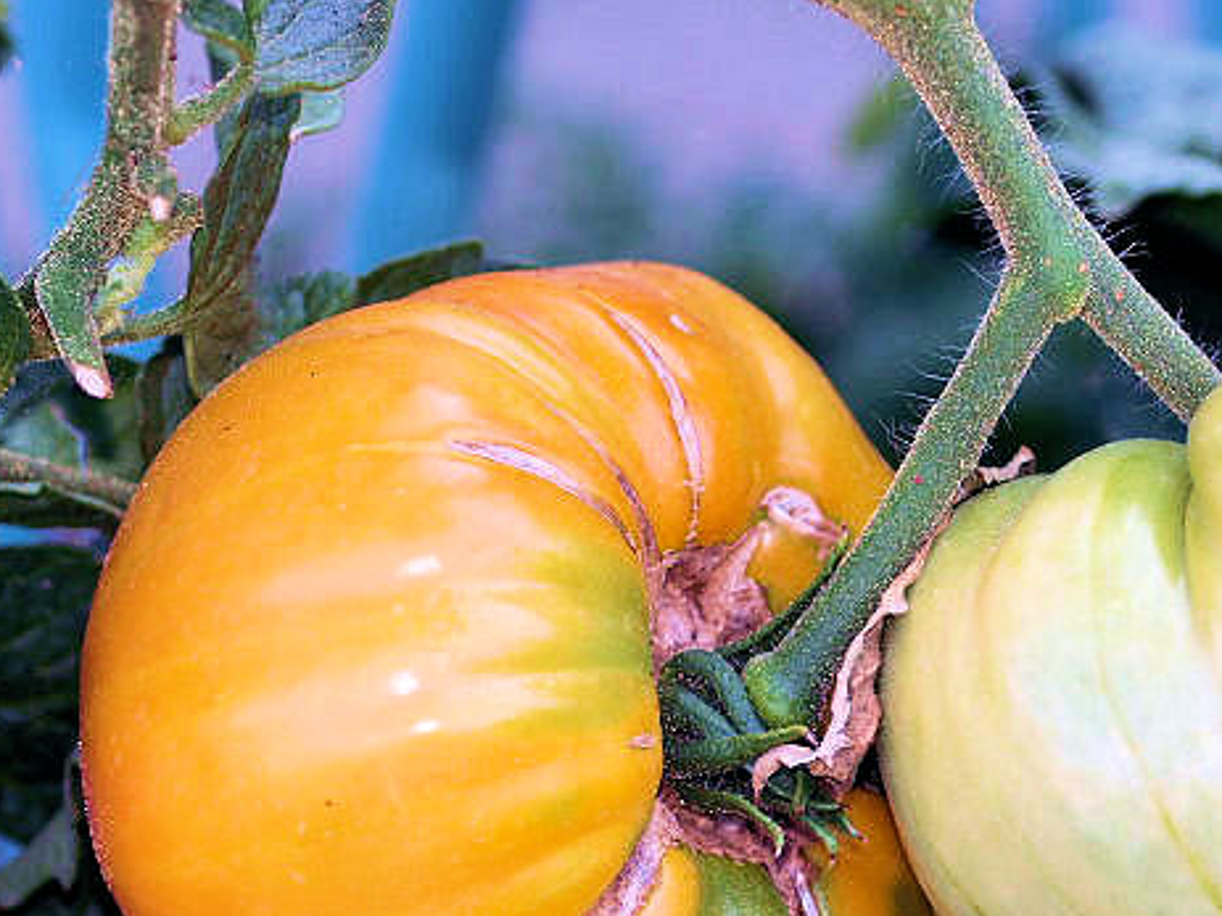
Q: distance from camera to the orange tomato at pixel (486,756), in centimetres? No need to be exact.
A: It's roughly 29cm from the lens.
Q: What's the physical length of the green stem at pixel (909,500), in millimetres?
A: It measures roughly 50mm.
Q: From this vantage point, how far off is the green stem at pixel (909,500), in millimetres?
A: 306mm.
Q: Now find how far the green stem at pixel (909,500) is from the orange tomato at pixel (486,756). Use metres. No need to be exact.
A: Somewhere around 0.05m.
